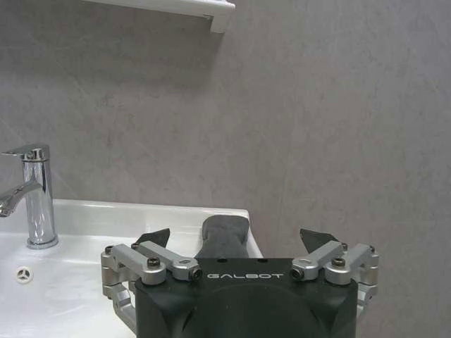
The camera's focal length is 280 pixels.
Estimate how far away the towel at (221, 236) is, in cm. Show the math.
True size ≈ 8.6 cm
Opposite edges: (201, 236), (247, 236)
Size in pixels = 247 - 201 = 46 px
Distance from the camera = focal length * true size / size in pixels = 280 * 8.6 / 46 = 52.3 cm
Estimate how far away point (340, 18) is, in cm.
54.4
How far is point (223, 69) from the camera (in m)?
0.553
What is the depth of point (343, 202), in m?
0.634
